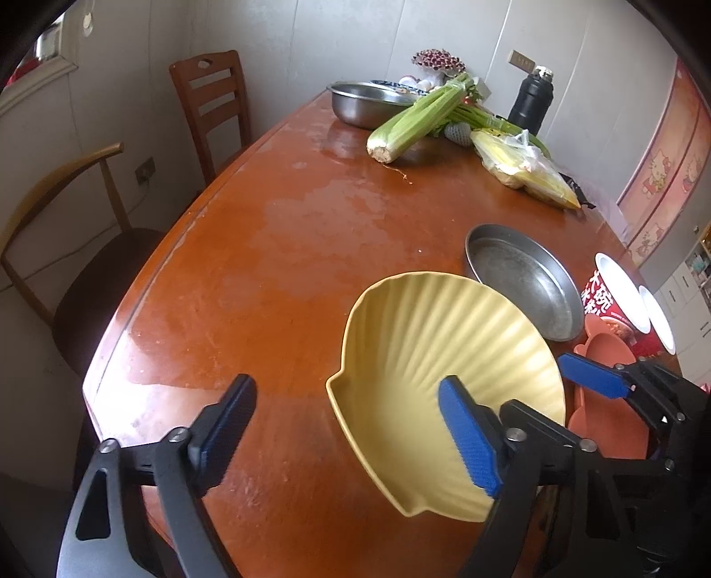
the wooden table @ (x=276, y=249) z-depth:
20.2 cm
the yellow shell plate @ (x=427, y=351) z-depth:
16.1 cm
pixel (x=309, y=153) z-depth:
31.5 cm
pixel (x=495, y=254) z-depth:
24.3 cm
